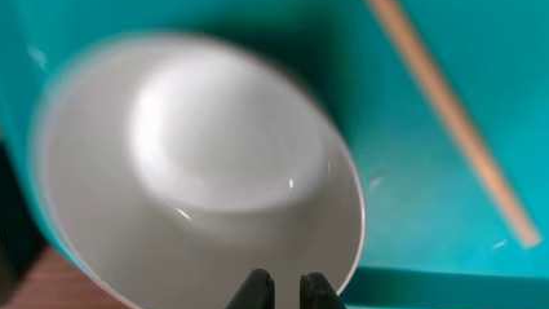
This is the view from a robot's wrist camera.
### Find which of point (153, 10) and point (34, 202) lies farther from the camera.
Point (34, 202).

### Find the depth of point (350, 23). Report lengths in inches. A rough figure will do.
6 in.

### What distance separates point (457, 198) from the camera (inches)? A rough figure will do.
7 in.

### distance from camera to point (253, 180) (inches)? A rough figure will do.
8 in.

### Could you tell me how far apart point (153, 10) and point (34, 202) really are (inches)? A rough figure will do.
4 in.

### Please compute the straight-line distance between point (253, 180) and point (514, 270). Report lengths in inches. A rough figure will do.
5 in.

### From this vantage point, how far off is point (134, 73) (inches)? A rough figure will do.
6 in.

